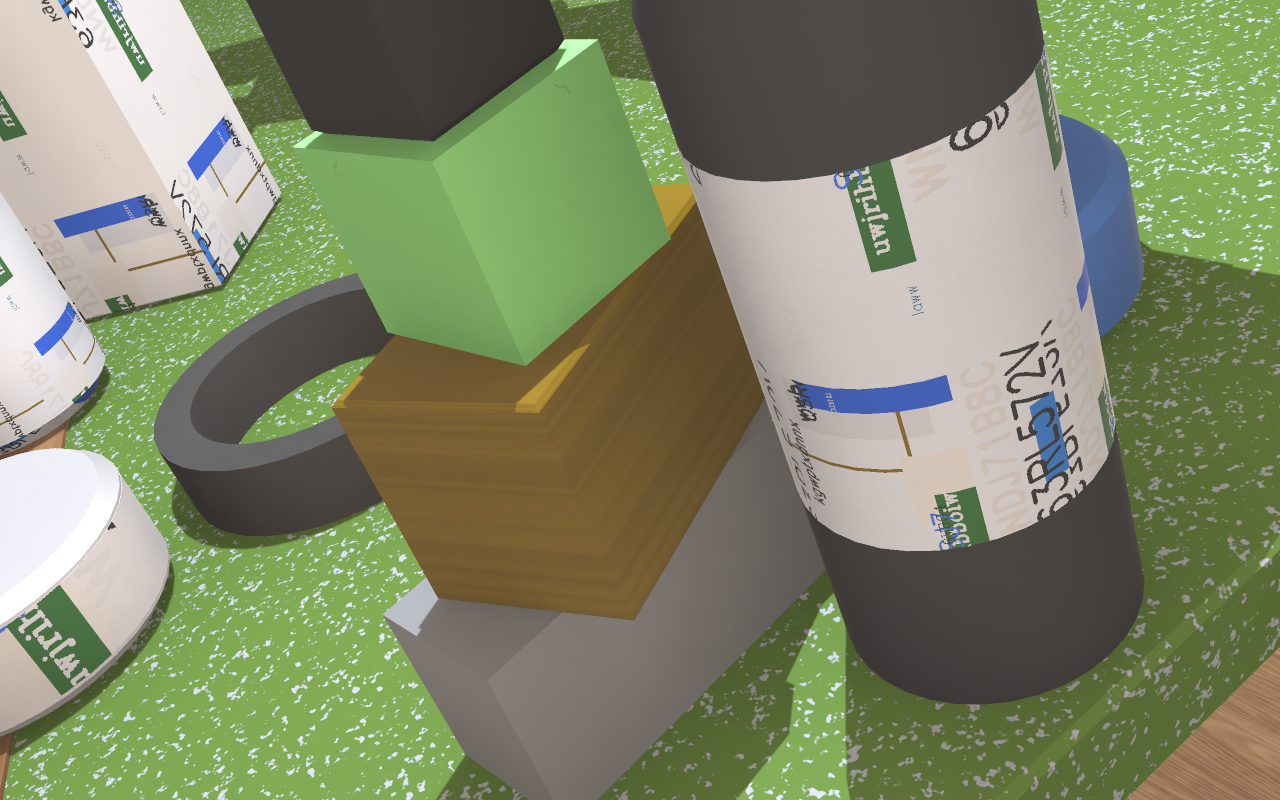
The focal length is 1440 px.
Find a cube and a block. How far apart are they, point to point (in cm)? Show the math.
Cube: at (497, 211), depth ≈ 23.0 cm
Block: at (565, 438), depth ≈ 23.6 cm
Gap in the image plane ≈ 3.8 cm
Depth gap = 23.6 - 23.0 = 0.6 cm
Distance = sqrt(gap in the image plane^2 + depth gap^2) = sqrt(3.8^2 + 0.6^2) = 3.8 cm
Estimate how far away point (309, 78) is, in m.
0.23
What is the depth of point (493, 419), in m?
0.24
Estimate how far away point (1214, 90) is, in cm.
42.5
